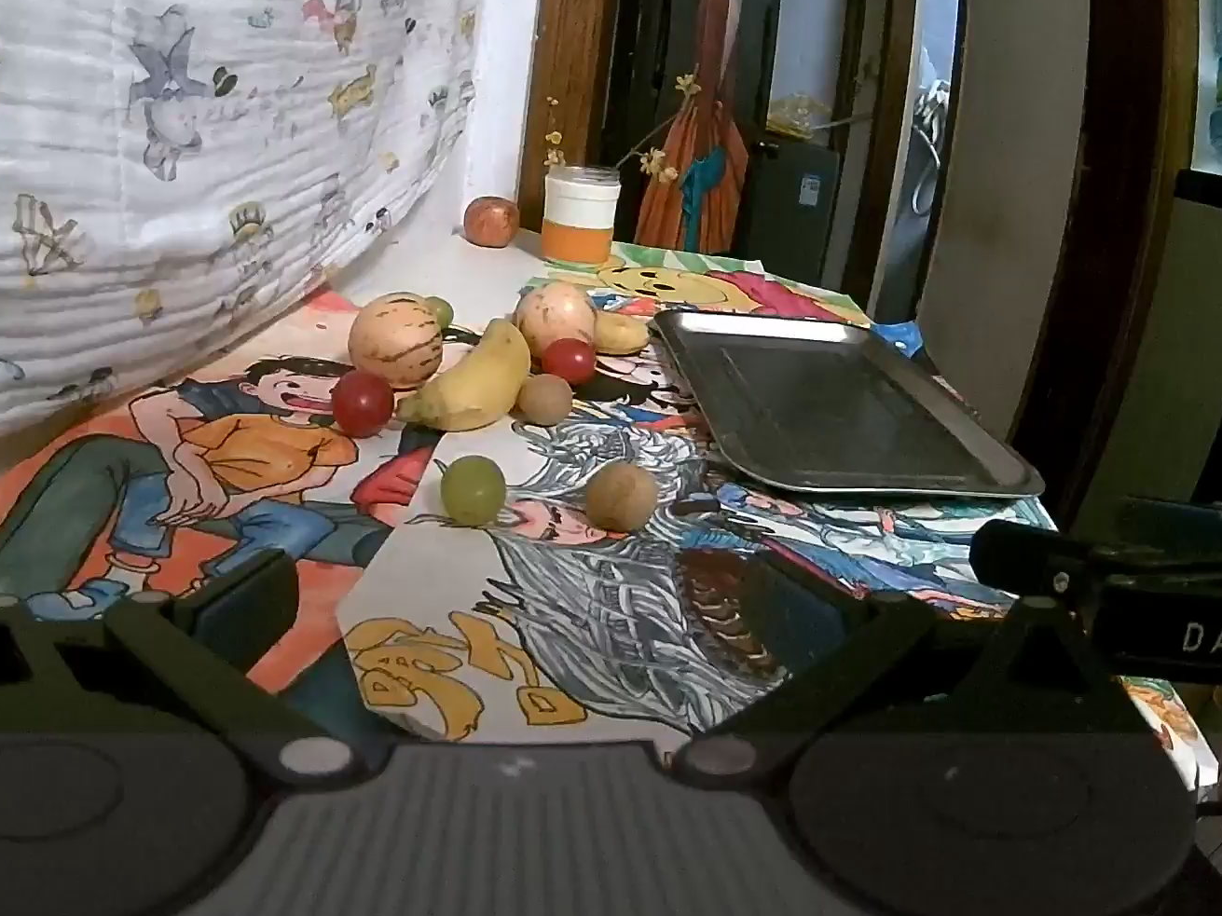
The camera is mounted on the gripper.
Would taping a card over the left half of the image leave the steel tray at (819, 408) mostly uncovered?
yes
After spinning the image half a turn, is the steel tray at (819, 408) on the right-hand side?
no
